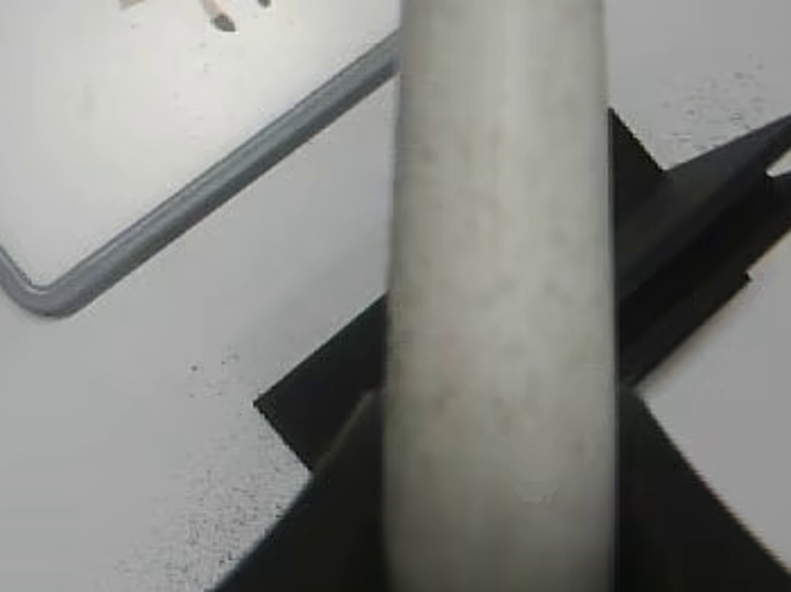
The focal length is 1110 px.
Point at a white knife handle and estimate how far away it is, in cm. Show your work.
Pixel: (502, 340)
Opposite edges: (392, 289), (611, 289)
Size in pixels = 611 - 392 = 219 px
Physical size ≈ 1.9 cm
Depth = focal length * physical size / size in pixels = 1110 * 1.9 / 219 = 9.6 cm
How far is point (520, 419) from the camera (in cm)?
8.9
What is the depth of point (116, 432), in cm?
34.6
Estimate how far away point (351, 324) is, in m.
0.35
